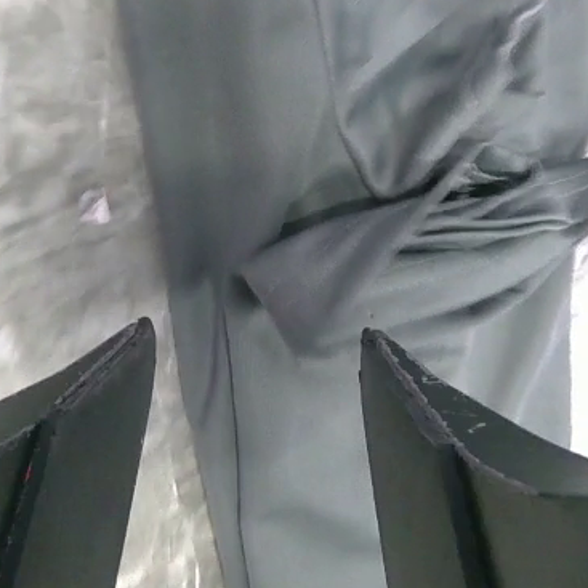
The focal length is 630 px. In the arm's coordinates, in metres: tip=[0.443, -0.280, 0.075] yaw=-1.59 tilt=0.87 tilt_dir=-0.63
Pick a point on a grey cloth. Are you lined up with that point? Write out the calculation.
Grey cloth: at (364, 52)
Where the gripper would land if lowered straight down: (153, 287)
Gap right in the image: about 0.081 m
Gap up in the image: about 0.078 m
Image right, in the arm's axes = (cos(yaw), sin(yaw)) = (cos(-1.59), sin(-1.59)) = (-0.019, -1.000)
Image up, in the arm's axes = (-sin(yaw), cos(yaw)) = (1.000, -0.019)
Move = gap right * image right + gap up * image up = 0.081 * (-0.019, -1.000) + 0.078 * (1.000, -0.019) = (0.076, -0.082) m
New position = tip + move = (0.443, -0.280) + (0.076, -0.082) = (0.519, -0.362) m
Distance to move = sqrt(0.076^2 + (-0.082)^2) = 0.112 m
Lined up (within 0.02 m)? 0.112 >= 0.02, so no
